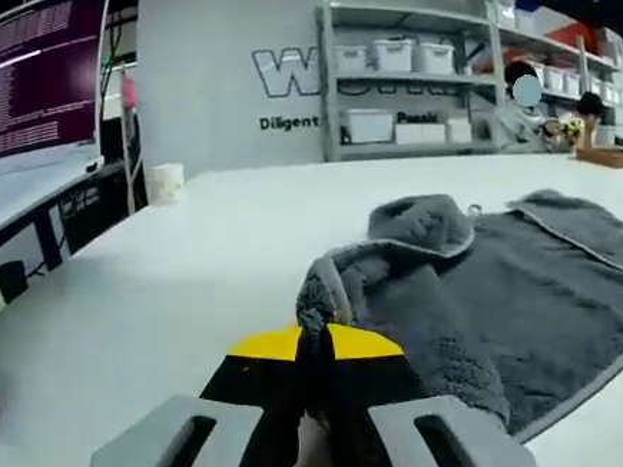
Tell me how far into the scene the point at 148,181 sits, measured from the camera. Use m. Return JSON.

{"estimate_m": 0.625}

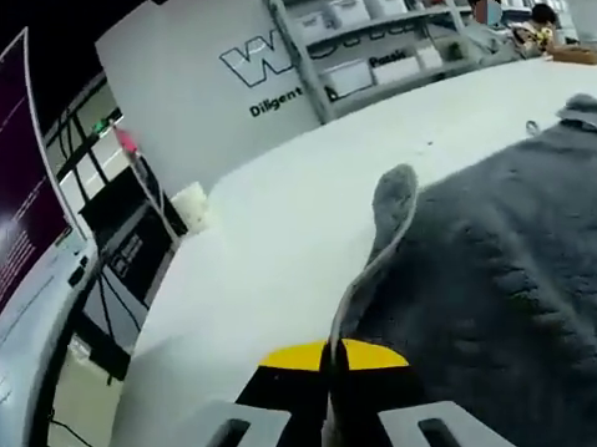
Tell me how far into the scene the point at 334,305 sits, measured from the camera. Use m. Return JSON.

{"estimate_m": 0.191}

